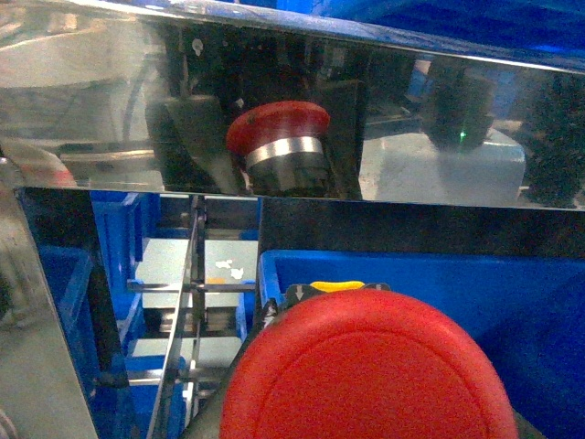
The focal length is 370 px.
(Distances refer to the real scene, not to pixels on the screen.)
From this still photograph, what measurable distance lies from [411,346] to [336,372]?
13 mm

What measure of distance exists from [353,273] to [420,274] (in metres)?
0.09

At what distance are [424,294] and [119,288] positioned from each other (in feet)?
1.54

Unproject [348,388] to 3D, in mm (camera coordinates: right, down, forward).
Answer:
(8, 26, 59)

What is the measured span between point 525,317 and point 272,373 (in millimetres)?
574

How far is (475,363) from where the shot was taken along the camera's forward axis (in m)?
0.06

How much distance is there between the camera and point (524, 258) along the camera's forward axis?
48.6 centimetres

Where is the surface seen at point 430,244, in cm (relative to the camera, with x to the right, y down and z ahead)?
(16.2, 2.1, 46.0)

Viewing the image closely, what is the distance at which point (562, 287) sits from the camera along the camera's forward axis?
50.7 cm

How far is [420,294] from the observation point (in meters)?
0.47

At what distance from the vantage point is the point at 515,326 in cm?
52.7

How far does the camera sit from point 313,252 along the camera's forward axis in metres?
0.43

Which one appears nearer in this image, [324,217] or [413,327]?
[413,327]

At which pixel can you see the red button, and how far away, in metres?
(366,370), 0.059 metres

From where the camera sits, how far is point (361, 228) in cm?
43.4

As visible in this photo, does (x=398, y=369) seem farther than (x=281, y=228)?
No

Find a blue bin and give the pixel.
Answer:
[411,275]

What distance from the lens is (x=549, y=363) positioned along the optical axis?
21.11 inches

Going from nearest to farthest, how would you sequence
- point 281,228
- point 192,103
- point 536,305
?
point 192,103, point 281,228, point 536,305

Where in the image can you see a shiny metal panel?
[292,110]
